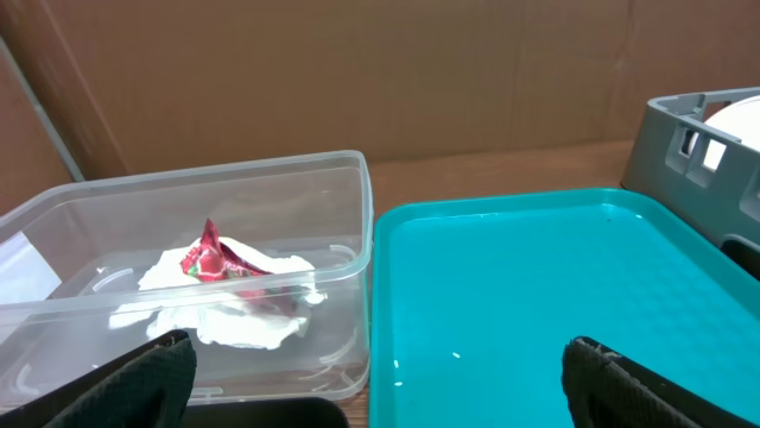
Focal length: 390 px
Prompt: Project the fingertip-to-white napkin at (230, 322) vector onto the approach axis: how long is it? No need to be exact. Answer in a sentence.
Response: The forward distance from the fingertips along the gripper's axis to the white napkin at (230, 322) is 13 centimeters.

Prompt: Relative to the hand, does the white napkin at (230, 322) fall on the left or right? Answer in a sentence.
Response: Relative to the gripper, the white napkin at (230, 322) is on the left.

